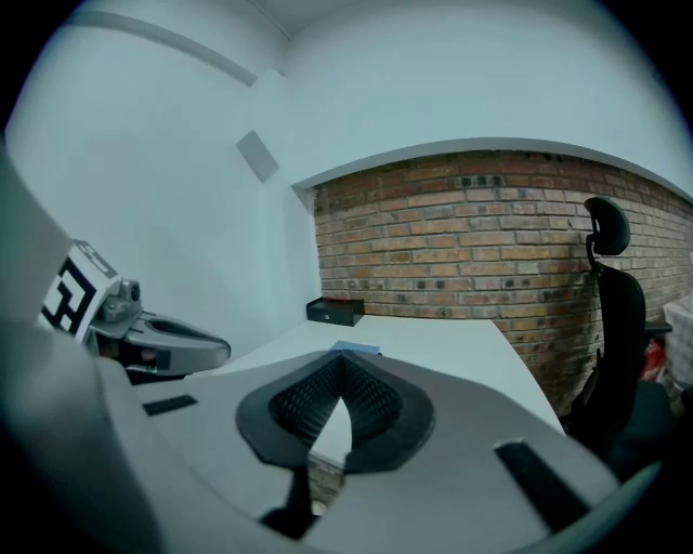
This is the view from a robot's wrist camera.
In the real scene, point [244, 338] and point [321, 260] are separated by fifty-three centimetres, point to point.
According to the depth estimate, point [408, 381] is seven centimetres from the camera.
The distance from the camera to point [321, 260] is eighty-six centimetres.
